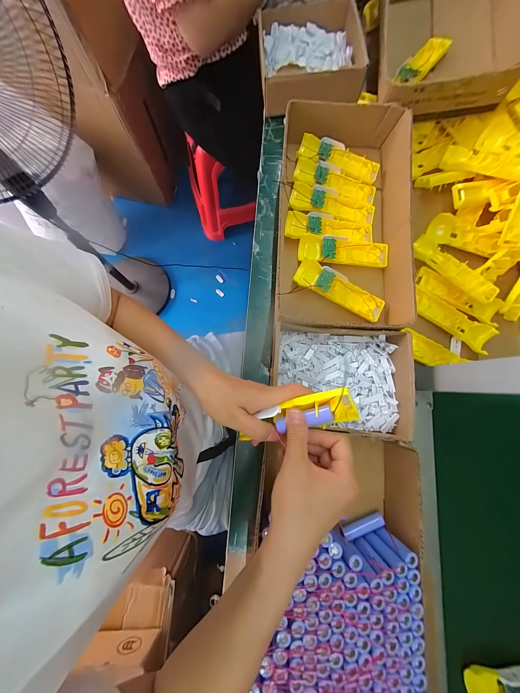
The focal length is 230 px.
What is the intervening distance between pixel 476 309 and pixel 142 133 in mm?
1460

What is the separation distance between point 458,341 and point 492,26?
661mm

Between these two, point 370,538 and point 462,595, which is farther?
point 462,595

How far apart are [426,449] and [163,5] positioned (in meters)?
1.00

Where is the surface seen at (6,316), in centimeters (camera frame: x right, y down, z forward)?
(-17.6, -2.1, 15.9)

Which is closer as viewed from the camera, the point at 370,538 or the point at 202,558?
the point at 370,538

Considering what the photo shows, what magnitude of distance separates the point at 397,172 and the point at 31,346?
0.62m

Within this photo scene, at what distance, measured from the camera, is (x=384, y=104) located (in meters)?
0.42

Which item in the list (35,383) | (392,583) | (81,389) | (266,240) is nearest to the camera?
(35,383)

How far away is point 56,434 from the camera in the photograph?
0.554 ft

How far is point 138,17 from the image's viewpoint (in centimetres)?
55.9

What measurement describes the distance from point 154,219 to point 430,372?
5.083 feet

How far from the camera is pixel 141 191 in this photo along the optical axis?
125.6 centimetres

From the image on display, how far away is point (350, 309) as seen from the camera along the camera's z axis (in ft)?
1.33

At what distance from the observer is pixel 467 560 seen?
53.2 cm

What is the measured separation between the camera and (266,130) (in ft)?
1.73

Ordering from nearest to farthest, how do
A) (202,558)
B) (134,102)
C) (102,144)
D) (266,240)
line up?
(266,240) < (202,558) < (134,102) < (102,144)

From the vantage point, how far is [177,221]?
1.33 metres

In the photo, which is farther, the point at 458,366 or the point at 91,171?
the point at 91,171

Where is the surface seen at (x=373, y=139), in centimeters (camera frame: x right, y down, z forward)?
(23.3, -42.7, 47.0)

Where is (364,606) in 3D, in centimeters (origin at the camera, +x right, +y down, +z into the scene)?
(13.4, 33.4, 29.3)

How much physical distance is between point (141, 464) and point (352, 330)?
332 mm

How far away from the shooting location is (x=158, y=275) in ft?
4.02
